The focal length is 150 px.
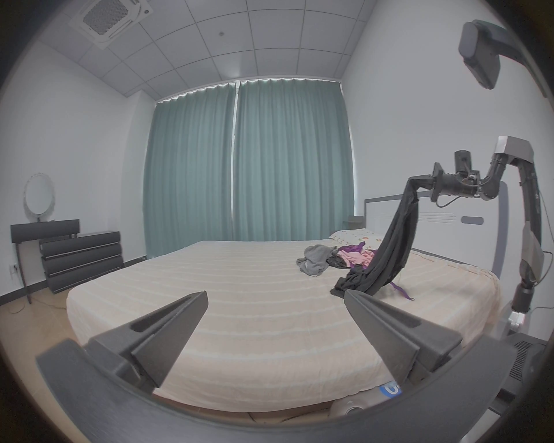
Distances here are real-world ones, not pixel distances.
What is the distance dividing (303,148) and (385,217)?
1352mm

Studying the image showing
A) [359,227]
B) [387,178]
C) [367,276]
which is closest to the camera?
[367,276]

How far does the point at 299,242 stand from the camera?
1.537 meters

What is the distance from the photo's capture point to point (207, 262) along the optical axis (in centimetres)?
88.8

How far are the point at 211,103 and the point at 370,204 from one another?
272.4 centimetres

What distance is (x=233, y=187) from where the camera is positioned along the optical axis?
1.960m

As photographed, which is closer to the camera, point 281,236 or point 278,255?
point 278,255

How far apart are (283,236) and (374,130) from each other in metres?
1.696

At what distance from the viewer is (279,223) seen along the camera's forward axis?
1985 mm

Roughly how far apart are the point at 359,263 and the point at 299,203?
52.46 inches

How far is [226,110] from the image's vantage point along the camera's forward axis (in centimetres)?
187.9

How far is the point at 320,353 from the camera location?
10.41 inches

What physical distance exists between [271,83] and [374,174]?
2079 millimetres

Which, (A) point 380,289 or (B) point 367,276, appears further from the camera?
(A) point 380,289

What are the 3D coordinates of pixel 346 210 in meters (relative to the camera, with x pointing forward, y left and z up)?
(1.976, -0.986, 0.152)

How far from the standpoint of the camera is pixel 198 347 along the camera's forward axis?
0.267 meters

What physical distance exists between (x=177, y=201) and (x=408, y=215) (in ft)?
8.245

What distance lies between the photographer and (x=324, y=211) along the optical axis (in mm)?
1975

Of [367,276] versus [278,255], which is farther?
[278,255]

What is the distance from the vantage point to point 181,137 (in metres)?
1.921

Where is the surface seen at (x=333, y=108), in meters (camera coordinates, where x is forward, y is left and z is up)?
(1.852, -0.872, 1.720)

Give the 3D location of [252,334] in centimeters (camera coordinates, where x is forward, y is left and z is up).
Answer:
(33.3, 6.3, -29.7)

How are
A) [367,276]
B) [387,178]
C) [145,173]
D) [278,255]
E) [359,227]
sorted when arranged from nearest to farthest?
[367,276] < [278,255] < [387,178] < [359,227] < [145,173]
